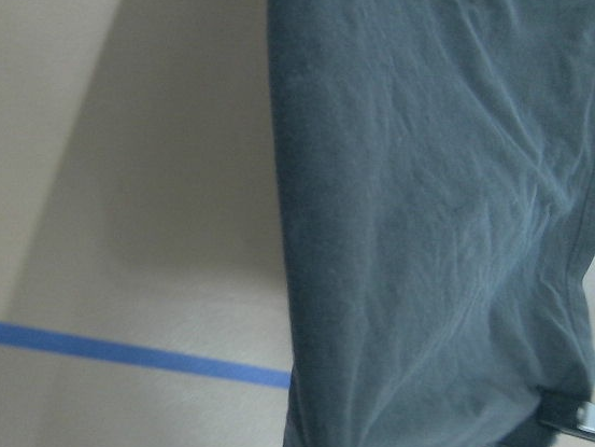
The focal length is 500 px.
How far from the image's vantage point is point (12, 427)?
219mm

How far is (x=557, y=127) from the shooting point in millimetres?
347

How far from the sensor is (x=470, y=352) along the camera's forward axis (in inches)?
12.18

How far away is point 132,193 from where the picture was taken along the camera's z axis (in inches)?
8.94

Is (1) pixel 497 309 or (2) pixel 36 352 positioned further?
(1) pixel 497 309

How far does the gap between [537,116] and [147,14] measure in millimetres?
253

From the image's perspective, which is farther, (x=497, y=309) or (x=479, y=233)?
(x=497, y=309)

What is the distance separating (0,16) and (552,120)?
12.87 inches

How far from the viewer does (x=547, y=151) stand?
340 mm

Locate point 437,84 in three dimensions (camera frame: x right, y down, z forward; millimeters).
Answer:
(76, -75, 273)

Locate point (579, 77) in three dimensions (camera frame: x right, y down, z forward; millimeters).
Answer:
(200, -104, 358)

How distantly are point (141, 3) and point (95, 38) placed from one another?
0.083ft

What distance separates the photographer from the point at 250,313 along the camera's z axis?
0.268 metres

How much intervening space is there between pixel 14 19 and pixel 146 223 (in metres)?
0.098

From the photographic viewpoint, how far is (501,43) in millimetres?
310

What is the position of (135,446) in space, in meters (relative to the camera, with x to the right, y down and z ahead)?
(-0.082, 0.112, 0.251)

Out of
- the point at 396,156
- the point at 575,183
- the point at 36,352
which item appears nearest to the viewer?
the point at 36,352

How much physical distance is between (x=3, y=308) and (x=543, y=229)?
32.8 cm

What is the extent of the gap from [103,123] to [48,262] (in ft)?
0.213

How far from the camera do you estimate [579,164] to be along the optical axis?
0.363 metres

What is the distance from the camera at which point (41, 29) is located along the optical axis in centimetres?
20.1

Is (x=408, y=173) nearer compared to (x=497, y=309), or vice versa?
(x=408, y=173)

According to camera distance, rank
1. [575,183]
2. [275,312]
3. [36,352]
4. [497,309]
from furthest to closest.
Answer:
[575,183], [497,309], [275,312], [36,352]
